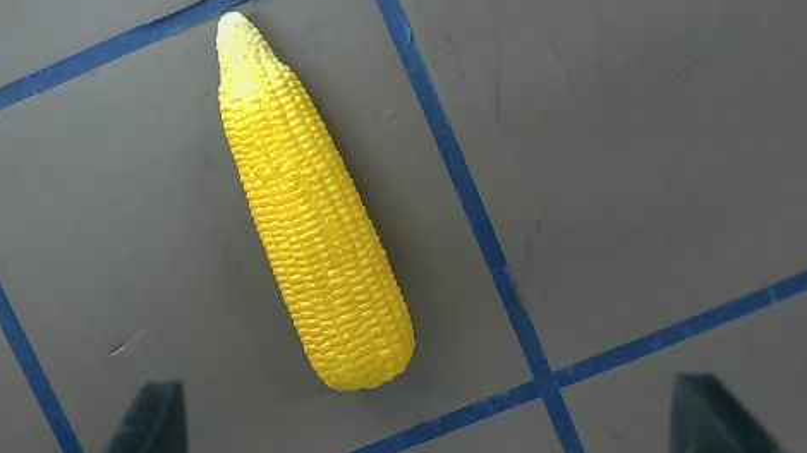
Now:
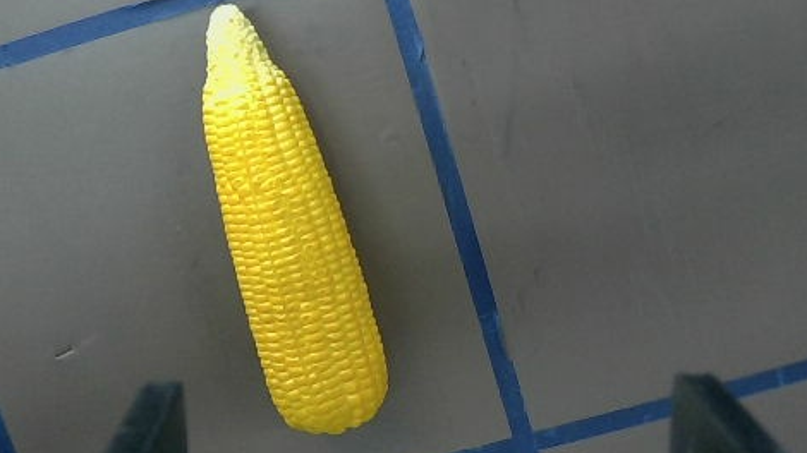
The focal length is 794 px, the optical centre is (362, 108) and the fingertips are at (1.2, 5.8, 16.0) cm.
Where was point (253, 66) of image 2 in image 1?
[261, 63]
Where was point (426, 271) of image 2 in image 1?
[438, 233]
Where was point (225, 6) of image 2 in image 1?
[230, 13]
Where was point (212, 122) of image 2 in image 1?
[230, 118]
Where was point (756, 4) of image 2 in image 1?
out of view
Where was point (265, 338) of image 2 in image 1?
[299, 308]
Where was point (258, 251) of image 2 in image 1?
[284, 228]
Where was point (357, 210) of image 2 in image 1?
[369, 184]
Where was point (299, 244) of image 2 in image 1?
[321, 217]
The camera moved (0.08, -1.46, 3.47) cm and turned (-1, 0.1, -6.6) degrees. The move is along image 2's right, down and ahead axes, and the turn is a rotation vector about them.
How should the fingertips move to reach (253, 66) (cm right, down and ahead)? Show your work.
Same point in image 1: (261, 63)
Lens distortion: small
With the camera's turn undone = (261, 63) rotated by (1, -0.1, 6.6) degrees = (266, 38)
Parallax in y = 38 − 66 = -28 px
Pixels from centre = 38 − 108 = -70 px
Depth = (focal length × move down − pixels from centre × move ahead) ÷ parallax = (794 × (-1.46) − (-70) × 3.47) ÷ (-28) = (-1159.24 − (-242.9)) ÷ (-28) = -916.34 ÷ (-28) = 32.7 cm
Right of the camera = (x − centre x) × depth ÷ focal length = (253 − 362) × 32.7 ÷ 794 = -4.5 cm
Down from the camera = (y − centre y) × depth ÷ focal length = (66 − 108) × 32.7 ÷ 794 = -1.7 cm
From the fingertips = (right, down, depth) − fingertips = (-4.5, -1.7, 32.7) − (1.2, 5.8, 16.0) = (-5.7, -7.5, 16.7) cm
Is that point where the fingertips would close? no
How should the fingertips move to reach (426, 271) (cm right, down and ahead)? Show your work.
Same point in image 1: (438, 233)
Lens distortion: small
With the camera's turn undone = (438, 233) rotated by (1, -0.1, 6.6) degrees = (422, 227)
Parallax in y = 227 − 271 = -44 px
Pixels from centre = 227 − 108 = 119 px
Depth = (focal length × move down − pixels from centre × move ahead) ÷ parallax = (794 × (-1.46) − 119 × 3.47) ÷ (-44) = (-1159.24 − 412.93) ÷ (-44) = -1572.17 ÷ (-44) = 35.7 cm
Right of the camera = (x − centre x) × depth ÷ focal length = (426 − 362) × 35.7 ÷ 794 = 2.9 cm
Down from the camera = (y − centre y) × depth ÷ focal length = (271 − 108) × 35.7 ÷ 794 = 7.3 cm
From the fingertips = (right, down, depth) − fingertips = (2.9, 7.3, 35.7) − (1.2, 5.8, 16.0) = (1.7, 1.5, 19.7) cm
Is that point where the fingertips would close? no
